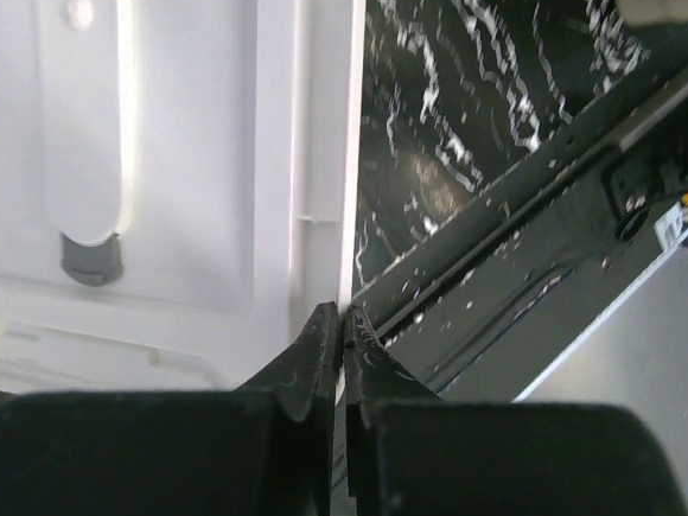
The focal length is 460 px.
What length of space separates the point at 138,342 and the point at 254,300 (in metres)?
0.05

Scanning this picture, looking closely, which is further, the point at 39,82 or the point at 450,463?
the point at 39,82

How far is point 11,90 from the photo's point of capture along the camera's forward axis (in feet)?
0.58

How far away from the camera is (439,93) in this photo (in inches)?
11.90

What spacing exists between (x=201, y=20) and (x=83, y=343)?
0.13 metres

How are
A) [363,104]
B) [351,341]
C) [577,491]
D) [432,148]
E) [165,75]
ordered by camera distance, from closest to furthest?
1. [577,491]
2. [351,341]
3. [165,75]
4. [363,104]
5. [432,148]

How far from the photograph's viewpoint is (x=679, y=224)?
42.2 centimetres

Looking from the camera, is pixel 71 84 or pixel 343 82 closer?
pixel 343 82

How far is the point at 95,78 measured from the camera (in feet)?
0.54

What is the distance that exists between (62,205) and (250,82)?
9.2 cm

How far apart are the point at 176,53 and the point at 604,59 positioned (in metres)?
0.34

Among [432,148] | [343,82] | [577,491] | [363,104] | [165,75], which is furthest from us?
[432,148]

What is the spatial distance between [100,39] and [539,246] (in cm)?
31.8

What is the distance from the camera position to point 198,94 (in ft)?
0.51

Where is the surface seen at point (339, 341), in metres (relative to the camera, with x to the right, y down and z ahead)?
(-0.001, 0.020, 0.114)

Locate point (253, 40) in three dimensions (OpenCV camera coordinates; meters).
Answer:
(-0.029, -0.069, 0.146)

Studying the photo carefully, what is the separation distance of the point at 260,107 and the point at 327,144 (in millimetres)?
25

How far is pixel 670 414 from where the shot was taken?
1.557ft

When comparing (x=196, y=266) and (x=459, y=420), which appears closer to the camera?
(x=459, y=420)

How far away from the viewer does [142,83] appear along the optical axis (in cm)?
16.2

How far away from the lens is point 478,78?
0.31 m

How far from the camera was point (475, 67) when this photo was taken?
12.16 inches

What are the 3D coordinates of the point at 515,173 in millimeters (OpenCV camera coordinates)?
(128, -63, 344)
